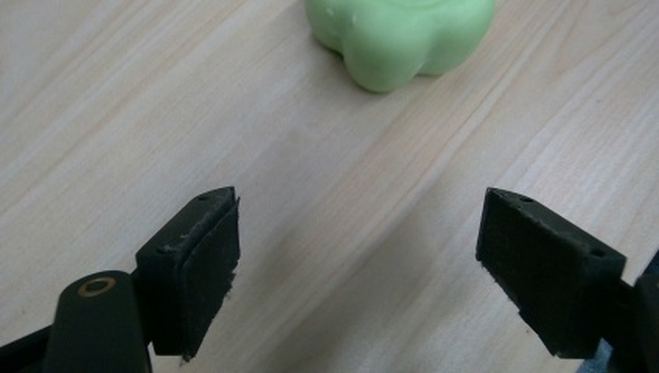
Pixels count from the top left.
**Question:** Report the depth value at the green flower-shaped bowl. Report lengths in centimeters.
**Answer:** 10.6

